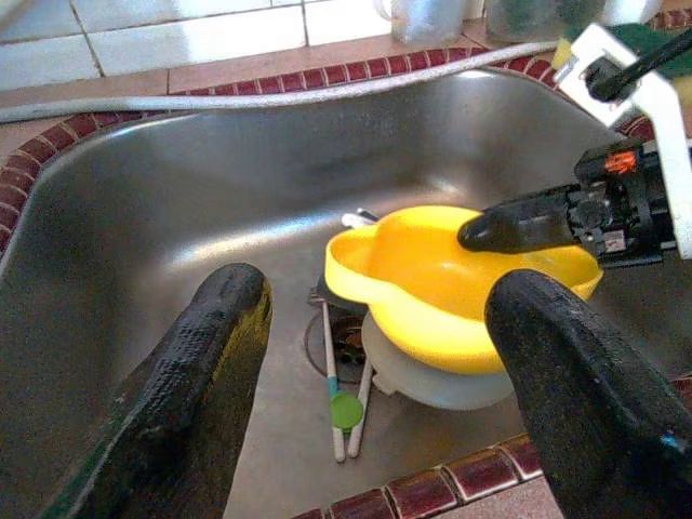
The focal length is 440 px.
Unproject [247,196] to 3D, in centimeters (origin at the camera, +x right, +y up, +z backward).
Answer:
(-9.8, 5.6, -40.9)

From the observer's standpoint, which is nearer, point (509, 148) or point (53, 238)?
point (53, 238)

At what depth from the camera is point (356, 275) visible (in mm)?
202

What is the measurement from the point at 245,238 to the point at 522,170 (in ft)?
0.877

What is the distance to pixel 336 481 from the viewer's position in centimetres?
28.1

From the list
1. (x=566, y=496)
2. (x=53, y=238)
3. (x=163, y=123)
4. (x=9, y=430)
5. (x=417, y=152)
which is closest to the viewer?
(x=566, y=496)

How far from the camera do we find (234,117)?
1.172 feet

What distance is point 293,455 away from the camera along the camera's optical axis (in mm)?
292

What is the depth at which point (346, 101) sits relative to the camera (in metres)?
0.376

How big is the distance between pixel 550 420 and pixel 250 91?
0.349m

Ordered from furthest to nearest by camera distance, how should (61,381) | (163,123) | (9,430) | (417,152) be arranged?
(417,152) → (163,123) → (61,381) → (9,430)

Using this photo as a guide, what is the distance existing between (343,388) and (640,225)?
219 millimetres

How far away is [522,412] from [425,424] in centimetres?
23.4

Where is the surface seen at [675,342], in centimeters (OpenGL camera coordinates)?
(19.9, -5.3, -26.8)

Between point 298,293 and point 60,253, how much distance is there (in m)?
0.186

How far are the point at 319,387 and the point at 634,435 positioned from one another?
287 mm

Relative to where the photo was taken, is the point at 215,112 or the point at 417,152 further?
the point at 417,152

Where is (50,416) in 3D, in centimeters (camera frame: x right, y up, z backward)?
(-15.6, -8.3, -22.4)

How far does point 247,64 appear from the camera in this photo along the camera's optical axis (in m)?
0.397

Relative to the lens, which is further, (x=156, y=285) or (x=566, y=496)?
(x=156, y=285)

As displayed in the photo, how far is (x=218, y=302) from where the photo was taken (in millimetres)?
84

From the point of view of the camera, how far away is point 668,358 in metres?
0.271

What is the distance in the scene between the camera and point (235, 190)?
401 mm
